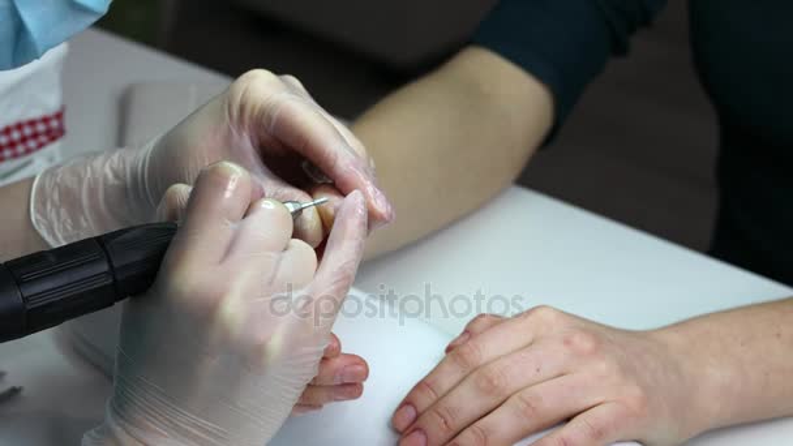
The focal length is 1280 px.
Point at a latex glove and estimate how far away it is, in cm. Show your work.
Pixel: (201, 141)
Edges: (31, 198), (352, 136)
Apparent size = √((352 - 31)² + (198 - 136)²) = 327 px
Physical size ≈ 17.5 cm
Distance from the camera = focal length · physical size / apparent size = 1280 · 17.5 / 327 = 68.5 cm
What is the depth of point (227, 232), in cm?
58.1
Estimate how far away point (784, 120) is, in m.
0.897
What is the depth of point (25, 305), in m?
0.563
